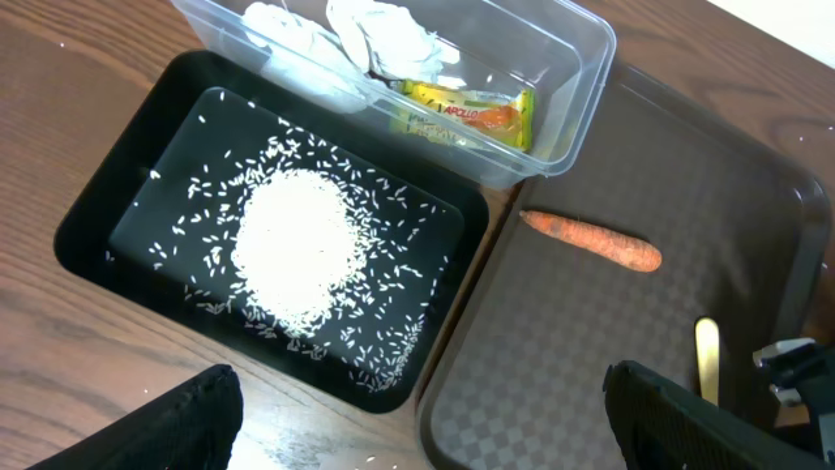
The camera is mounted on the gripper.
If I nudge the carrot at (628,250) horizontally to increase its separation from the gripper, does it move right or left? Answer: right
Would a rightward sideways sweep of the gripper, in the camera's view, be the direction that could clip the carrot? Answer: yes
